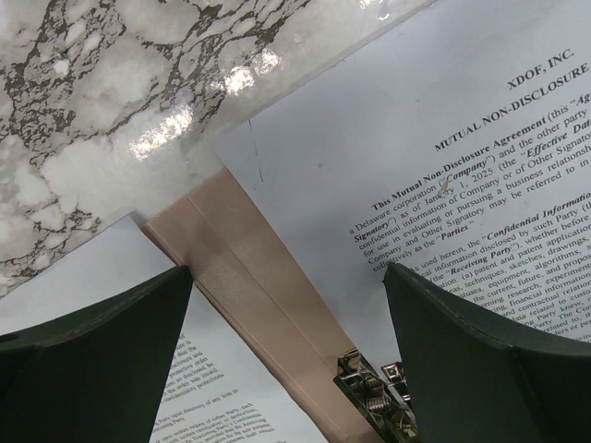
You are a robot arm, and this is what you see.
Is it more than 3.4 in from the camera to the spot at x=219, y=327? yes
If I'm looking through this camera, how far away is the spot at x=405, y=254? about 0.148 m
